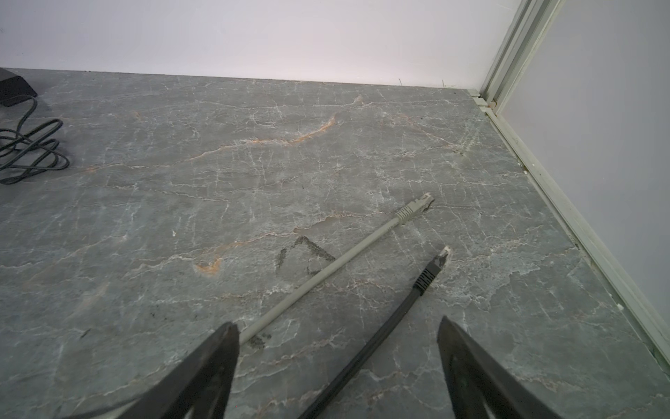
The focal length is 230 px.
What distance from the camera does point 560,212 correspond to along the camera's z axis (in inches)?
9.90

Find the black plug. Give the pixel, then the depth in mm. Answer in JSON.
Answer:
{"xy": [433, 266], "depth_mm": 174}

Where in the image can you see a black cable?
[362, 359]

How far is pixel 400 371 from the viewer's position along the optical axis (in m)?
0.144

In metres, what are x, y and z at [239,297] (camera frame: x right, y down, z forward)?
(-0.070, 0.064, 0.167)

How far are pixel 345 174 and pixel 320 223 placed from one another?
0.214 ft

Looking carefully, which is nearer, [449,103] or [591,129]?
[591,129]

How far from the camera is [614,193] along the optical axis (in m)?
0.240

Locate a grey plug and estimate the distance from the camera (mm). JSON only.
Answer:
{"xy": [417, 206], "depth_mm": 210}

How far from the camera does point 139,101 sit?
0.322 m

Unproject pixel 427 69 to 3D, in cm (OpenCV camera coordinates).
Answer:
(15.1, -21.1, 40.0)

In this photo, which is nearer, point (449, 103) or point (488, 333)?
point (488, 333)

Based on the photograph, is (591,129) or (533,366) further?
(591,129)

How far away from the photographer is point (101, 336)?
148 mm

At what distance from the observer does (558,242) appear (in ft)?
0.678

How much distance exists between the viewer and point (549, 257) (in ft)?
0.647

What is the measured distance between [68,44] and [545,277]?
2.207 feet

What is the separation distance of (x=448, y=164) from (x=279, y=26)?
30.9 cm

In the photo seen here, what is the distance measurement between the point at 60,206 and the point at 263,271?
19.9cm

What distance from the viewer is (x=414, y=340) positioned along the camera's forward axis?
15.5cm
